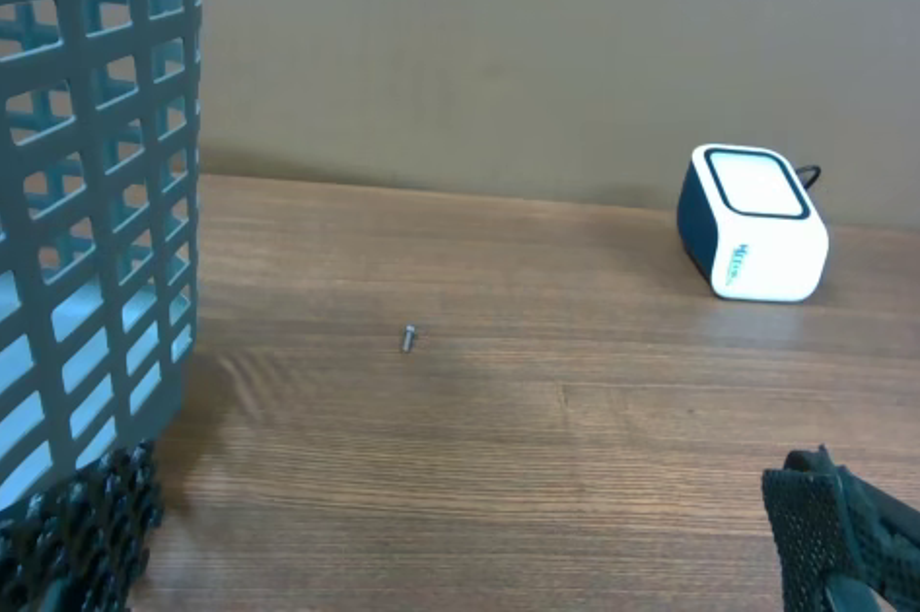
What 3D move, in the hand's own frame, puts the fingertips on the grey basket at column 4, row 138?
Left 11.8 centimeters, up 3.0 centimeters and forward 8.9 centimeters.
